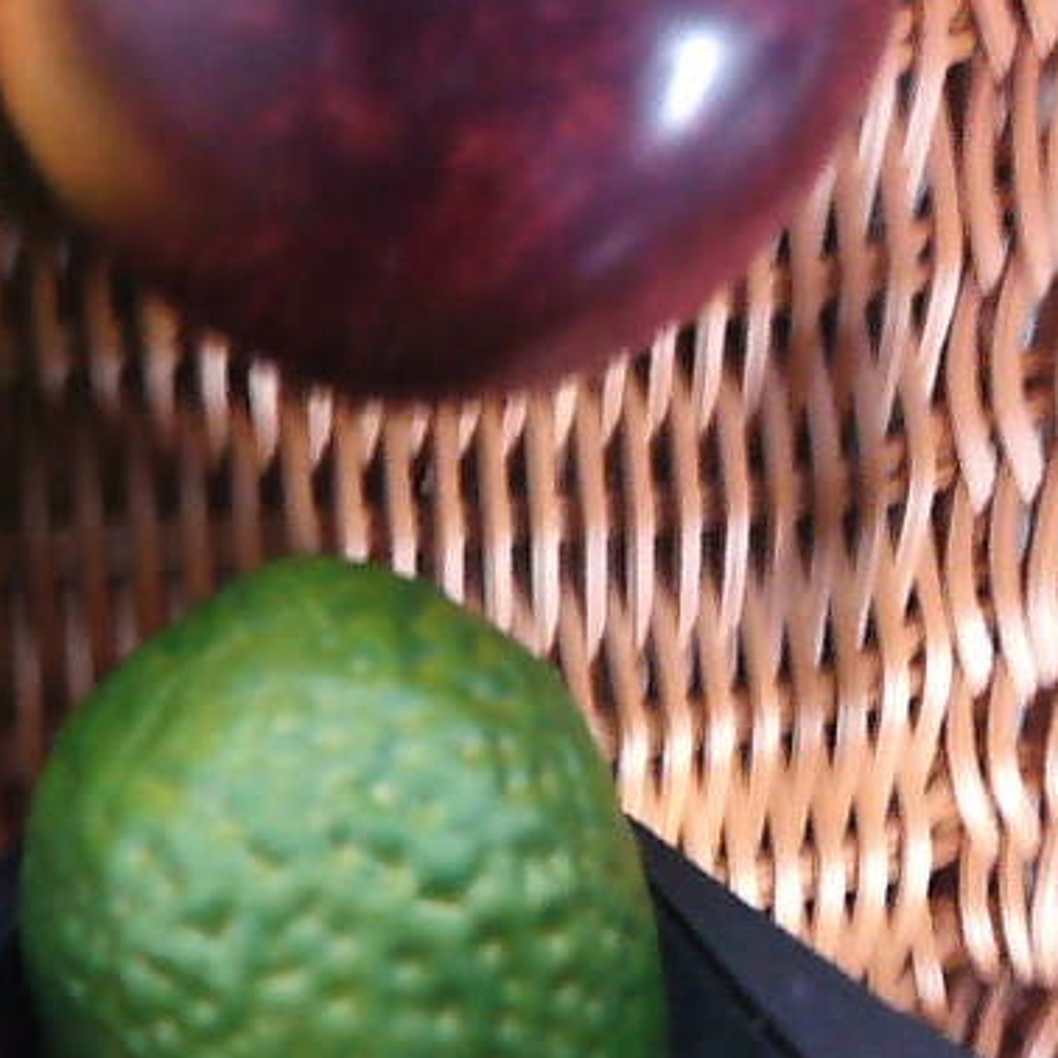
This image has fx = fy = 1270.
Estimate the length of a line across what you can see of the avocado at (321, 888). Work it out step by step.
True span ≈ 4.7 cm
Endpoints: (20, 888), (647, 888)
Apparent span = 647 - 20 = 627 px
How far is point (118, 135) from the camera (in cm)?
8.5
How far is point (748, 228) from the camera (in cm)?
8.7
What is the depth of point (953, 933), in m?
0.147
